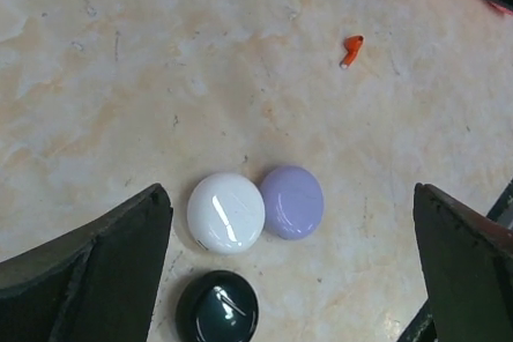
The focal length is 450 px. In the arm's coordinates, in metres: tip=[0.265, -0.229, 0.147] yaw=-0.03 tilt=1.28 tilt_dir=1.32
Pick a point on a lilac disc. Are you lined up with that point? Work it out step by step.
Lilac disc: pixel (290, 190)
Spot straight below the gripper: (155, 236)
Offset right in the image ≈ 0.081 m
Offset up in the image ≈ 0.034 m
Image right, in the arm's axes = (cos(yaw), sin(yaw)) = (cos(-0.03), sin(-0.03)) = (1.000, -0.030)
Image up, in the arm's axes = (-sin(yaw), cos(yaw)) = (0.030, 1.000)
Move = offset right × image right + offset up × image up = 0.081 × (1.000, -0.030) + 0.034 × (0.030, 1.000) = (0.082, 0.032) m
Target = tip + move = (0.265, -0.229) + (0.082, 0.032) = (0.347, -0.197) m
Distance to move = √(0.082² + 0.032²) = 0.088 m
Lined up (within 0.02 m)? 0.088 ≥ 0.02, so no
